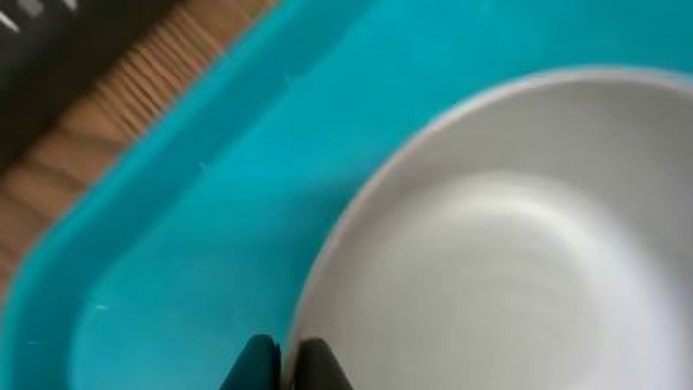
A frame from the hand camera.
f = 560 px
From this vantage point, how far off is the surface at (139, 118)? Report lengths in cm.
16.8 cm.
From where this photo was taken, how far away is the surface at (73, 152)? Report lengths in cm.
16.7 cm.
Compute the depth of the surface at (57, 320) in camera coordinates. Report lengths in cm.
15.1 cm.
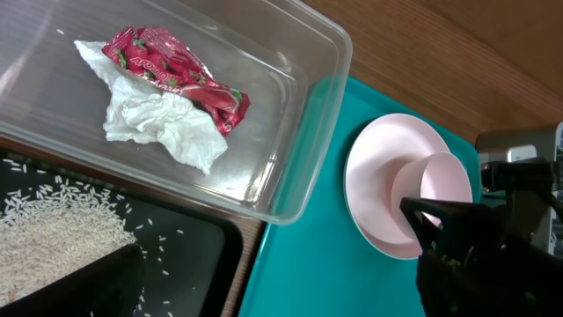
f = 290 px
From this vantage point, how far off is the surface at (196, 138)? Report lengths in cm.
28.1 cm.
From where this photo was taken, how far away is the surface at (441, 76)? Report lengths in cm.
45.1 cm.
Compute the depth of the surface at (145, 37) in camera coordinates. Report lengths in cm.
25.3 cm.
